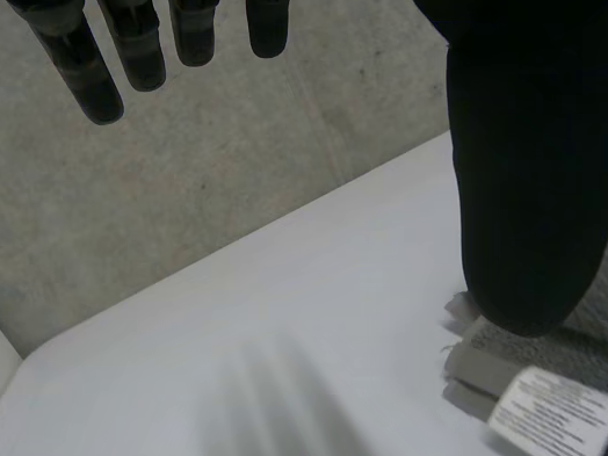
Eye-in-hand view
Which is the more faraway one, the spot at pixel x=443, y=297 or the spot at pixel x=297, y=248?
the spot at pixel x=297, y=248
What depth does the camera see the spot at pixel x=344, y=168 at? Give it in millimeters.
760 mm
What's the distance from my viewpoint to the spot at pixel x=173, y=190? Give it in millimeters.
685 mm
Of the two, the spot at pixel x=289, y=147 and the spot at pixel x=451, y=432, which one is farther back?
the spot at pixel x=289, y=147
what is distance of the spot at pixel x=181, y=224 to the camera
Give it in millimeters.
699 mm
